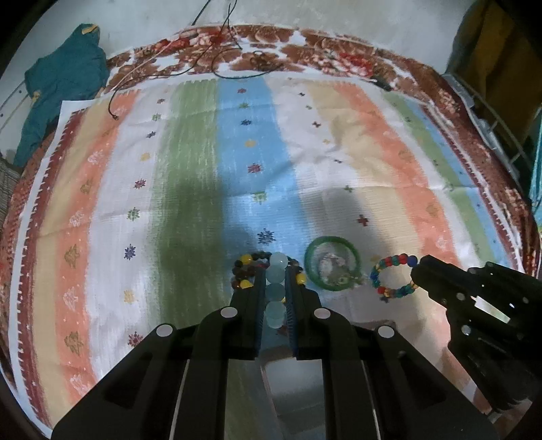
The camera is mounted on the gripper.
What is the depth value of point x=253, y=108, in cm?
~38.6 cm
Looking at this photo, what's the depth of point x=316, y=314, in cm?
~7.6 cm
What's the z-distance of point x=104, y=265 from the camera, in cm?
~21.5 cm
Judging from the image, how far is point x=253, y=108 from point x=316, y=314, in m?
~0.419 m
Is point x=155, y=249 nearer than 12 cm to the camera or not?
no
